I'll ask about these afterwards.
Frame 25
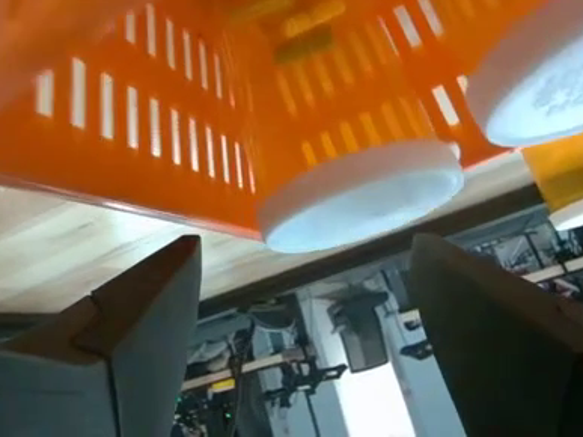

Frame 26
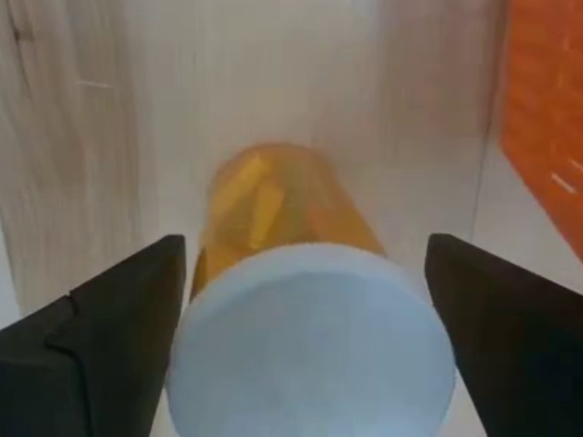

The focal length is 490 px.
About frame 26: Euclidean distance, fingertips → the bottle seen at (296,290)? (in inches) 1.7
